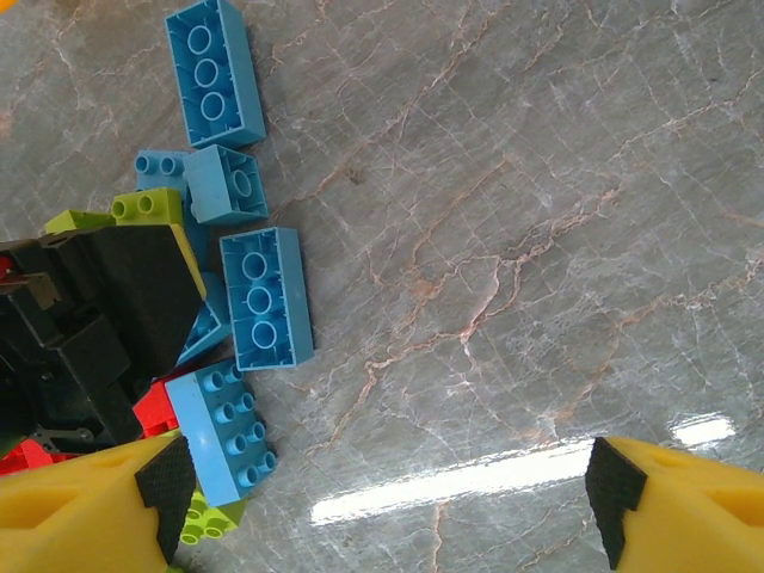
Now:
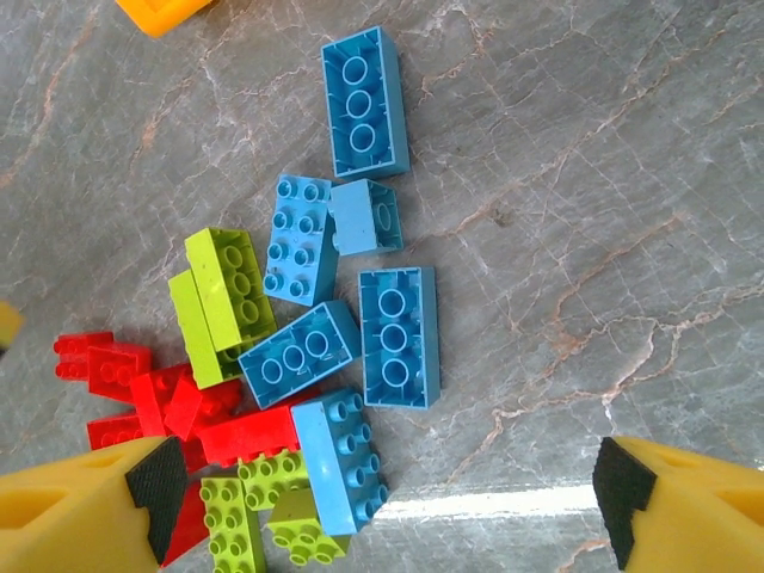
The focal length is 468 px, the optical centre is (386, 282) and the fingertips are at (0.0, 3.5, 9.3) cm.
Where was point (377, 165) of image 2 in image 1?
[228, 131]
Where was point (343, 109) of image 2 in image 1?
[192, 79]
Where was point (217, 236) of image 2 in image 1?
[81, 219]
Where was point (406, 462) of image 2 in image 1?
[291, 427]
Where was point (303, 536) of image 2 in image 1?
[190, 512]
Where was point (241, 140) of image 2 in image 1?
[103, 122]
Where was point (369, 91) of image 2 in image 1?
[216, 60]
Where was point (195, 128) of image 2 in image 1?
[54, 113]
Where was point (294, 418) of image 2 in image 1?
[168, 393]
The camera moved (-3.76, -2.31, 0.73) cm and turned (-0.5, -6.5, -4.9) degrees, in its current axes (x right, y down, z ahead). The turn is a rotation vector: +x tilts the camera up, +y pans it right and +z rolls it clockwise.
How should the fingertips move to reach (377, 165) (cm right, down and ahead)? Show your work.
Same point in image 1: (228, 131)
Lens distortion: small
Without the rotation = (228, 131) rotated by (0.5, 6.5, 4.9) degrees = (298, 121)
Parallax in x = 298 - 377 = -79 px
Pixels from centre = 298 - 386 = -88 px
Depth = (focal length × move right - pixels from centre × move ahead) / parallax = (468 × (-3.76) - (-88) × 0.73) / (-79) = (-1759.68 - (-64.24)) / (-79) = -1695.44 / (-79) = 21.5 cm
Right of the camera = (x - centre x) × depth / focal length = (377 - 386) × 21.5 / 468 = -0.4 cm
Down from the camera = (y - centre y) × depth / focal length = (165 - 282) × 21.5 / 468 = -5.4 cm
From the fingertips = (right, down, depth) - fingertips = (-0.4, -5.4, 21.5) - (0.0, 3.5, 9.3) = (-0.4, -8.9, 12.2) cm
Would closing now pinch that exact spot? no
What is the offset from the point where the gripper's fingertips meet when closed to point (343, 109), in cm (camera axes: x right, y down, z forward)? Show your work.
Same point in image 1: (192, 79)
Lens distortion: small
Without the rotation = (192, 79) rotated by (0.5, 6.5, 4.9) degrees = (268, 69)
Parallax in x = 268 - 343 = -75 px
Pixels from centre = 268 - 386 = -118 px
Depth = (focal length × move right - pixels from centre × move ahead) / parallax = (468 × (-3.76) - (-118) × 0.73) / (-75) = (-1759.68 - (-86.14)) / (-75) = -1673.54 / (-75) = 22.3 cm
Right of the camera = (x - centre x) × depth / focal length = (343 - 386) × 22.3 / 468 = -2.0 cm
Down from the camera = (y - centre y) × depth / focal length = (109 - 282) × 22.3 / 468 = -8.2 cm
From the fingertips = (right, down, depth) - fingertips = (-2.0, -8.2, 22.3) - (0.0, 3.5, 9.3) = (-2.0, -11.7, 13.0) cm
Would closing now pinch that exact spot? no
